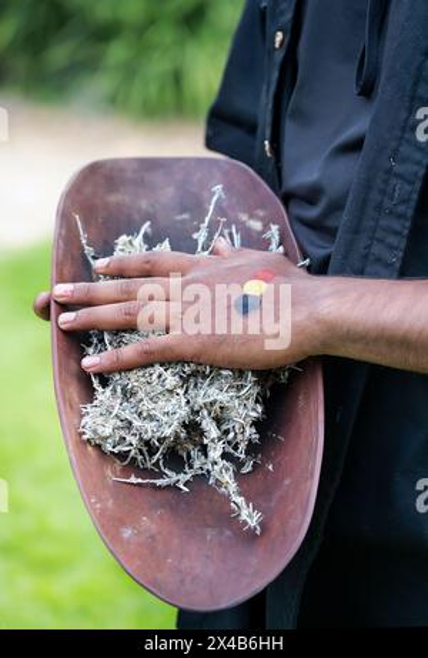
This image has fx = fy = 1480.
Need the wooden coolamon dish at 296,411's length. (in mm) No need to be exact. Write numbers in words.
Three hundred forty millimetres
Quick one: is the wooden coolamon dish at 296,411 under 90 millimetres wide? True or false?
False
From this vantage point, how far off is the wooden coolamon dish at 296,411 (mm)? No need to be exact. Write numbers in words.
One thousand one hundred forty millimetres
